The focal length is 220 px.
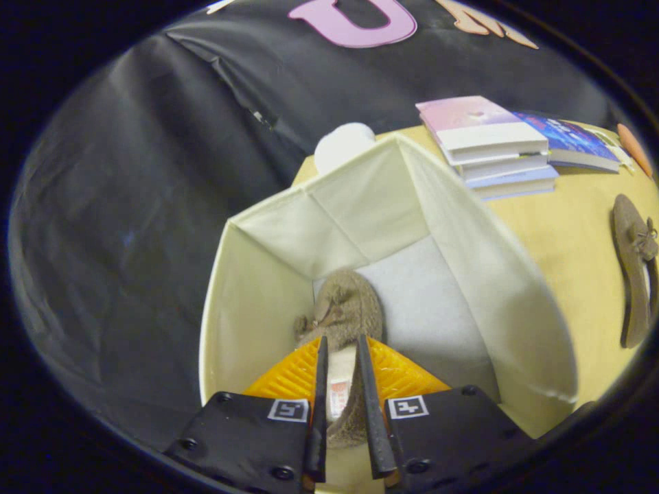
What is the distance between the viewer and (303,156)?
0.718 meters

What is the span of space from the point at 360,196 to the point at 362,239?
0.066 metres

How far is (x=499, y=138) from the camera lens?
0.194 m

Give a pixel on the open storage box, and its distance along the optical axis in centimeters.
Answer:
(256, 295), 19.5 centimeters

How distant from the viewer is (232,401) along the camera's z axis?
61mm

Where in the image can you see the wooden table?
(563, 233)

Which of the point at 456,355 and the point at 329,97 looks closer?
the point at 456,355

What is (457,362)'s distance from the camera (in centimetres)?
16.8

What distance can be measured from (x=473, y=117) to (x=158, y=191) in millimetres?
628

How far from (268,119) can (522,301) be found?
77.3 cm

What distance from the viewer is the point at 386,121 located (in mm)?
568

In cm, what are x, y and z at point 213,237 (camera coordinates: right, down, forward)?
(-28.6, -2.8, 50.2)

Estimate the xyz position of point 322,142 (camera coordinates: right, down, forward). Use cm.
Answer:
(-1.5, -22.9, 38.7)

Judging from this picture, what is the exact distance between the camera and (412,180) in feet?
0.649

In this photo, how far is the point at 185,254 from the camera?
17.54 inches

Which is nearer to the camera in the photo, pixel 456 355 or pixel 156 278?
pixel 456 355

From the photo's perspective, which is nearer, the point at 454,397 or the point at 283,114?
the point at 454,397

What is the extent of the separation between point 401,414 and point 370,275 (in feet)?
0.761

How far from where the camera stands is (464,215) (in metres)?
0.116
